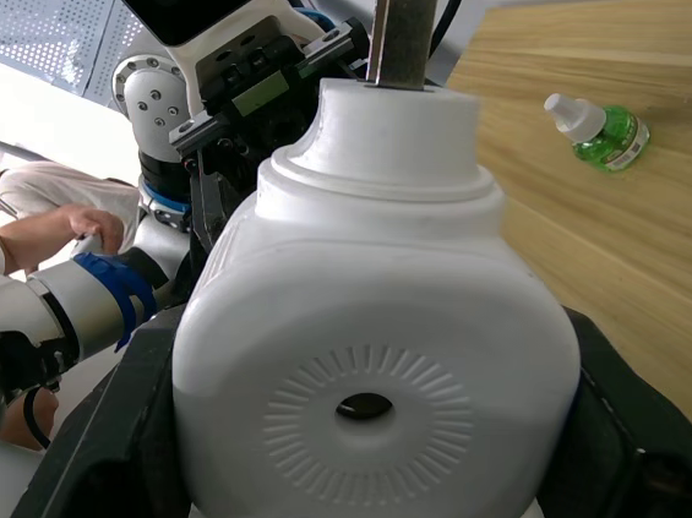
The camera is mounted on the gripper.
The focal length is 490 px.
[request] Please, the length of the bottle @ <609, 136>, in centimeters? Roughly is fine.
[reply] 6 cm
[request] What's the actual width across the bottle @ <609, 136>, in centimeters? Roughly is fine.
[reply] 4 cm
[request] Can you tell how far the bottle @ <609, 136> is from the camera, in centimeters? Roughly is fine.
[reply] 34 cm
